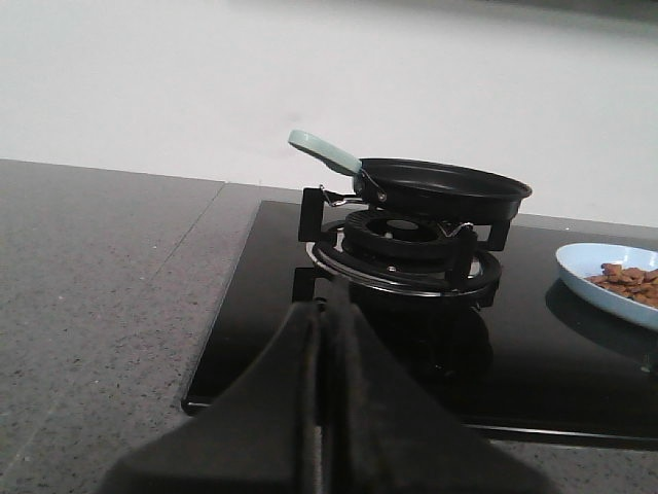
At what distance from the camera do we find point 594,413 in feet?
0.93

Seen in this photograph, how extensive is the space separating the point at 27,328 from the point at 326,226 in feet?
0.85

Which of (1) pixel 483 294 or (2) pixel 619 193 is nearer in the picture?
(1) pixel 483 294

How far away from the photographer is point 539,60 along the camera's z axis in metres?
0.70

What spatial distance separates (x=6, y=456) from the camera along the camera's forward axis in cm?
21.4

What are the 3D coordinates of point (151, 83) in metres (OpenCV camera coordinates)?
(-0.242, -0.191, 0.690)

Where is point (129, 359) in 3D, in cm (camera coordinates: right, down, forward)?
(-11.5, 7.8, 29.0)

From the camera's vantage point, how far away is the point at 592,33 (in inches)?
27.33

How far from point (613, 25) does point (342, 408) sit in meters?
0.78

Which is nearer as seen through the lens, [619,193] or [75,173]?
[75,173]

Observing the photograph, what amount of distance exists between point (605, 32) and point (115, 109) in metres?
0.68

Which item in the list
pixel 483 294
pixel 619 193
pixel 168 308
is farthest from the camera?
pixel 619 193

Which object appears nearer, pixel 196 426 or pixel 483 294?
pixel 196 426

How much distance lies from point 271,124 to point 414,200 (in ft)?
1.22

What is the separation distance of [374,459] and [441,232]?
0.37 meters

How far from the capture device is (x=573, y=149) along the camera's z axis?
2.445ft

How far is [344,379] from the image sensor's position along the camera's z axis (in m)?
0.09

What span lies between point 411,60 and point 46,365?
581 mm

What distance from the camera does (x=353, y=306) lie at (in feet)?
0.40

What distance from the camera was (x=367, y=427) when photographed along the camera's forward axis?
6.8 centimetres

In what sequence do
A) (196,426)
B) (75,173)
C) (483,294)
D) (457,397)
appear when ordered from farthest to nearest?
(75,173) > (483,294) > (457,397) > (196,426)

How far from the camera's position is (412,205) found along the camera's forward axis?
1.318 ft

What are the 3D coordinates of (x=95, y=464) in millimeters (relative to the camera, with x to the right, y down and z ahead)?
(-99, 102, 215)
